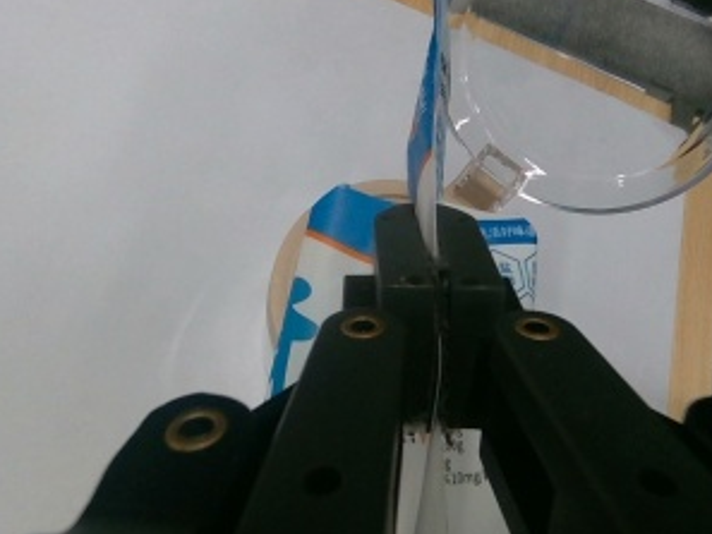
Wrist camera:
which is deeper point (130, 75) or point (418, 37)
Answer: point (418, 37)
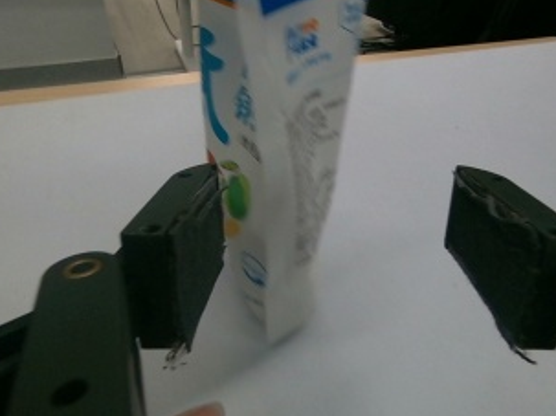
which is deeper point (226, 330) or point (404, 162)
Answer: point (404, 162)
